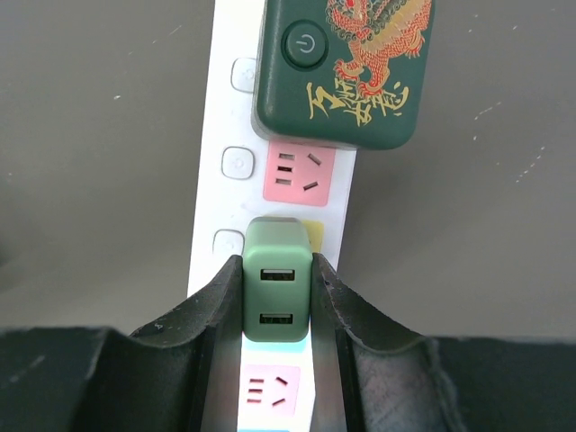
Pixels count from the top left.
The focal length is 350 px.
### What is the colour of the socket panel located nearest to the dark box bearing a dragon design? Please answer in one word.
Pink

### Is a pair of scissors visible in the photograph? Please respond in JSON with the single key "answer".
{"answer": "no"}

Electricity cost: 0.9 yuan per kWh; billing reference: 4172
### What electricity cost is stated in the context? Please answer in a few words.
0.9 yuan per kWh

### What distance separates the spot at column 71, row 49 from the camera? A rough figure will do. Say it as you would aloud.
eighteen centimetres

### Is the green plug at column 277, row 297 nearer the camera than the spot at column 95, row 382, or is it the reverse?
the spot at column 95, row 382

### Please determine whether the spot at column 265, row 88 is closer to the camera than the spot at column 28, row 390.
no

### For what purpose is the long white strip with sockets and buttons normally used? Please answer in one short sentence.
It is normally used to supply electricity to several devices from a single outlet.

